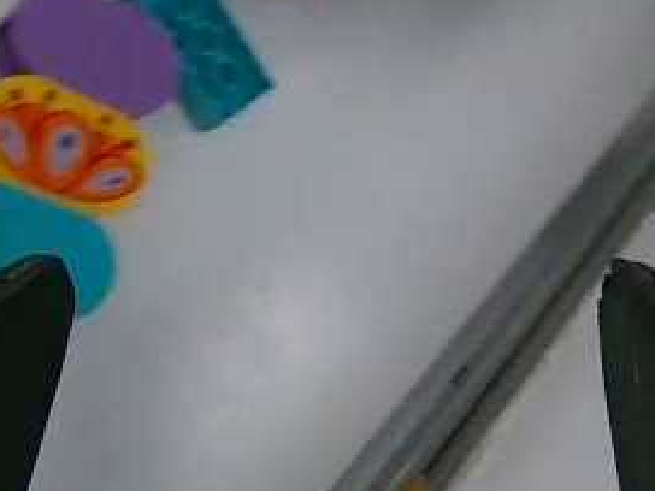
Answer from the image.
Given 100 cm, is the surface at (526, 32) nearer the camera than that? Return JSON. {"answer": true}
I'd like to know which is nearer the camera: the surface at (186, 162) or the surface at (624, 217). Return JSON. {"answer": "surface at (186, 162)"}
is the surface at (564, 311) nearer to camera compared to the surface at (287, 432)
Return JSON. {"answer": false}
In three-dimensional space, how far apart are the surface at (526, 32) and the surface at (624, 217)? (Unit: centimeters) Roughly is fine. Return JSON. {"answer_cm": 12}
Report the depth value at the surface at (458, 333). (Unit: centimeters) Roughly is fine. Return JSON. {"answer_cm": 46}
